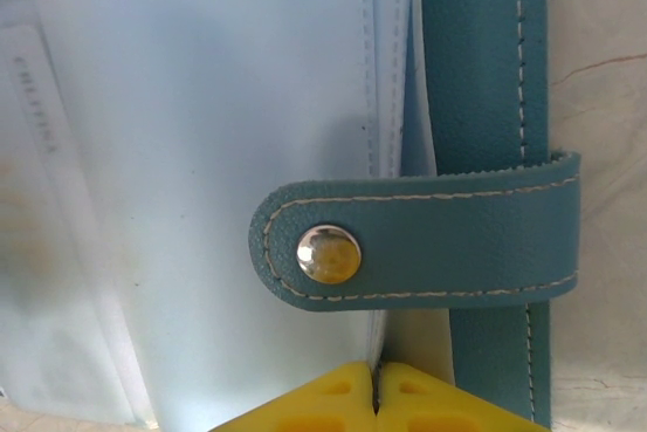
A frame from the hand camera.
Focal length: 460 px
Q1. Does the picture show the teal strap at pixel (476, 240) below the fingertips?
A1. no

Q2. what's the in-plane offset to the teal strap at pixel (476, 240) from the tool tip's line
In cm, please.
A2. right 1.4 centimetres, then up 4.0 centimetres

